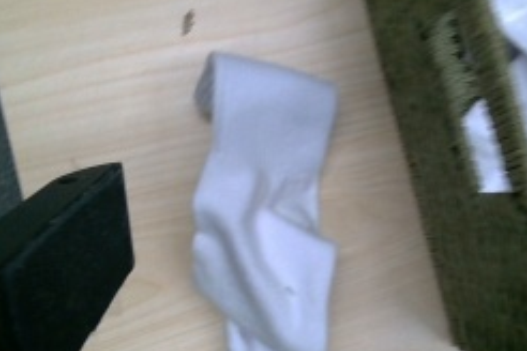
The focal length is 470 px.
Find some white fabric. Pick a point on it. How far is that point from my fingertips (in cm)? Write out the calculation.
Where the fingertips would meet: at (356, 190), depth ≈ 11.2 cm
White fabric: at (266, 257), depth ≈ 23.1 cm
Forward = object depth − fingertip depth = 23.1 − 11.2 = 11.9 cm
Right of the fingertips ≈ -3.4 cm
Down from the fingertips ≈ 3.6 cm
Total distance = √(forward² + right² + down²) = √(11.9² + (-3.4)² + 3.6²) = 12.9 cm
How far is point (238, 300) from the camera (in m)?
0.238
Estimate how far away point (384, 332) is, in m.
0.272
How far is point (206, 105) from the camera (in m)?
0.261
